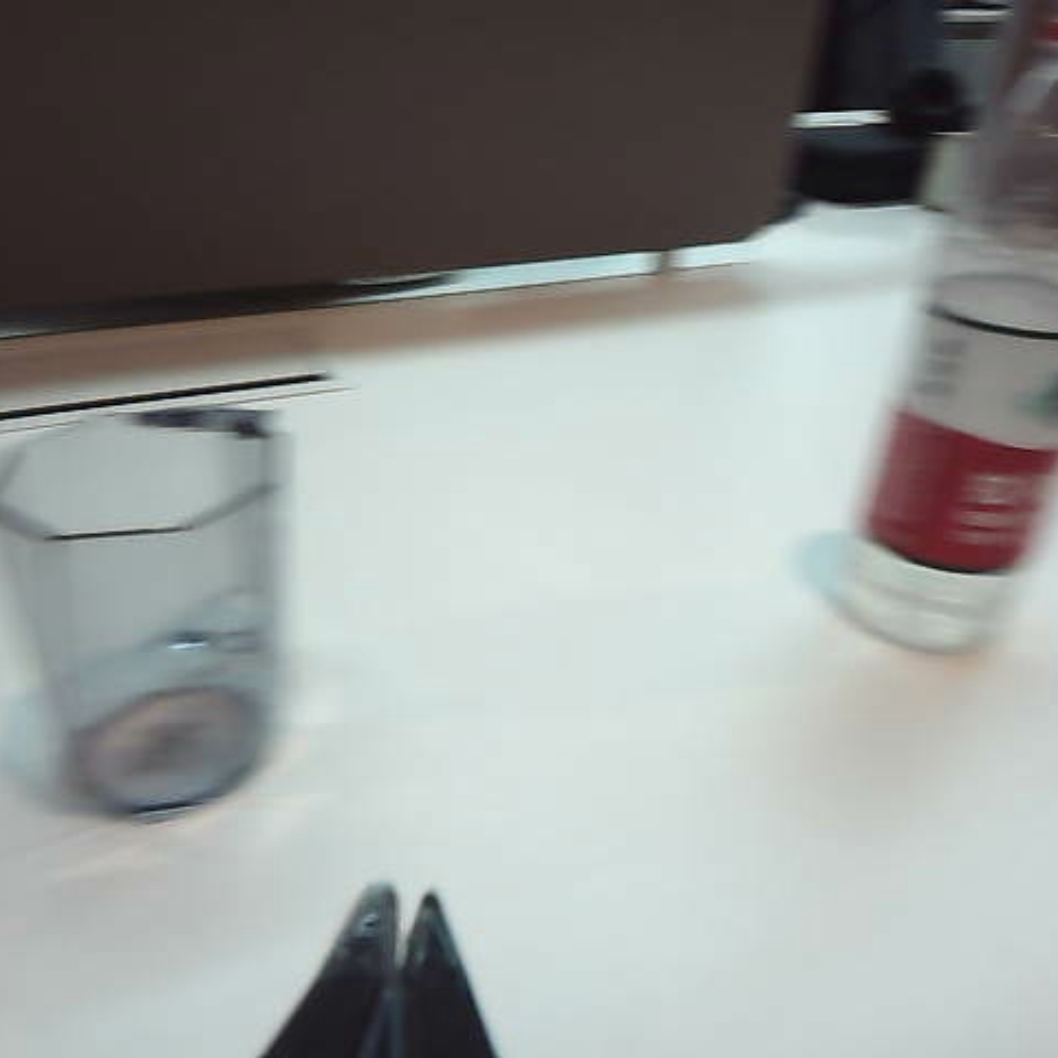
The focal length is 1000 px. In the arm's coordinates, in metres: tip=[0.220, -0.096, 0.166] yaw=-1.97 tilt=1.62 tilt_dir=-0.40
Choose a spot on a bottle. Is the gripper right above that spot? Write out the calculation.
Bottle: pixel (1045, 247)
Spot straight below the gripper: below the picture
Gap right in the picture: about 0.174 m
Gap up in the picture: about 0.251 m
Picture right, in the arm's axes = (cos(yaw), sin(yaw)) = (cos(-1.97), sin(-1.97)) = (-0.389, -0.921)
Picture up, in the arm's axes = (-sin(yaw), cos(yaw)) = (0.921, -0.389)
Move = gap right * picture right + gap up * picture up = 0.174 * (-0.389, -0.921) + 0.251 * (0.921, -0.389) = (0.163, -0.258) m
New position = tip + move = (0.220, -0.096) + (0.163, -0.258) = (0.383, -0.354) m
Distance to move = sqrt(0.163^2 + (-0.258)^2) = 0.305 m
Lined up (within 0.02 m)? 0.305 >= 0.02, so no
